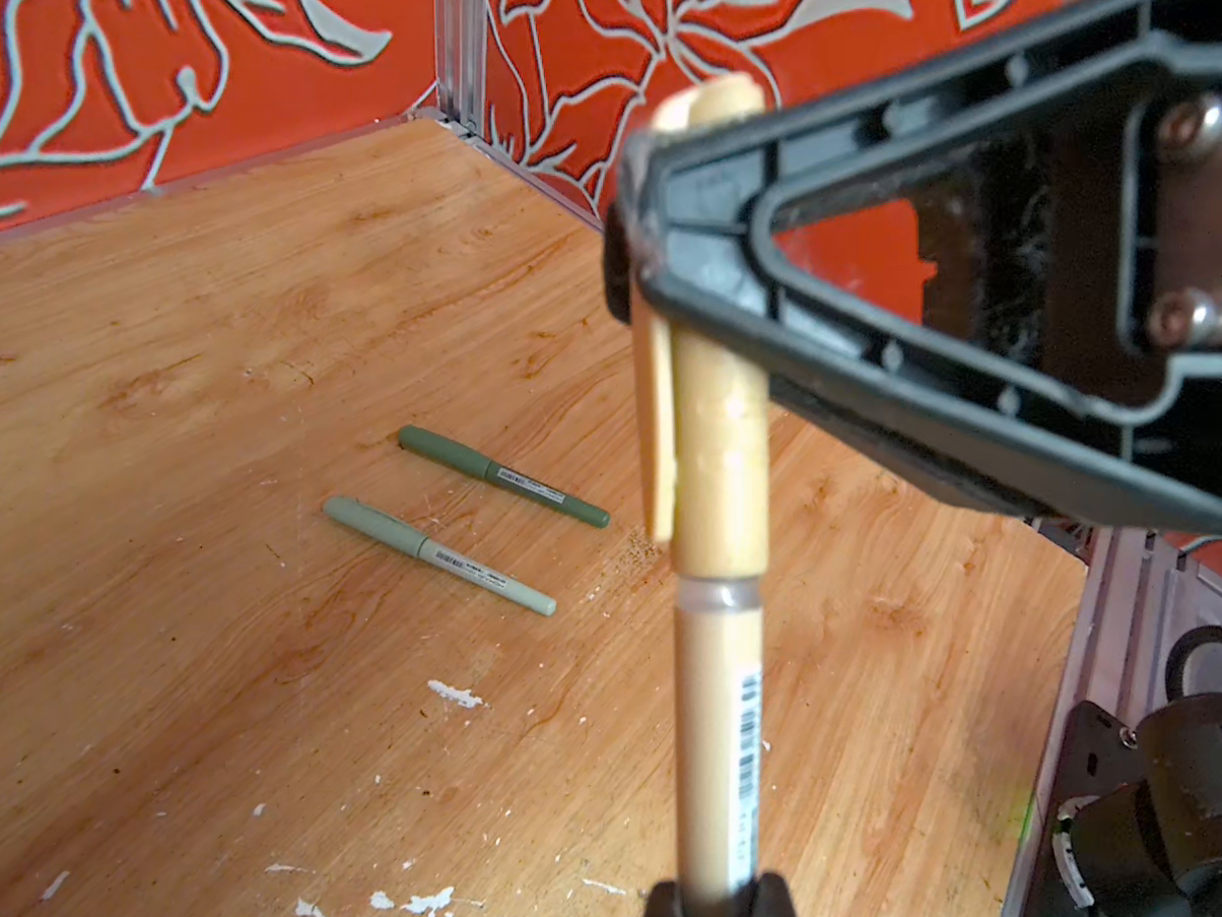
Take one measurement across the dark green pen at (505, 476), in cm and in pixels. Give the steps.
Physical size: about 14.1 cm
Edges: (399, 431), (609, 521)
Apparent size = sqrt((609 - 399)^2 + (521 - 431)^2) = 228 px
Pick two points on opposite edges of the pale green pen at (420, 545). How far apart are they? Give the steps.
Physical size: about 14.1 cm
Edges: (327, 500), (554, 611)
Apparent size = sqrt((554 - 327)^2 + (611 - 500)^2) = 253 px
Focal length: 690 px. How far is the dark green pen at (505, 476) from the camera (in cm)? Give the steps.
Distance = focal length * physical size / apparent size = 690 * 14.1 / 228 = 42.7 cm
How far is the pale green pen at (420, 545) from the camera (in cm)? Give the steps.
Distance = focal length * physical size / apparent size = 690 * 14.1 / 253 = 38.5 cm
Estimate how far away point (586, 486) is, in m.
0.453
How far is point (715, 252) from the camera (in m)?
0.077
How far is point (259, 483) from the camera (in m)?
0.389
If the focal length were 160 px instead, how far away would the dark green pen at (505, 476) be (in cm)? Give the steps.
Distance = focal length * physical size / apparent size = 160 * 14.1 / 228 = 9.9 cm
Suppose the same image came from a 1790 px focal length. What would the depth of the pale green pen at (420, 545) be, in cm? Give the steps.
Distance = focal length * physical size / apparent size = 1790 * 14.1 / 253 = 99.8 cm
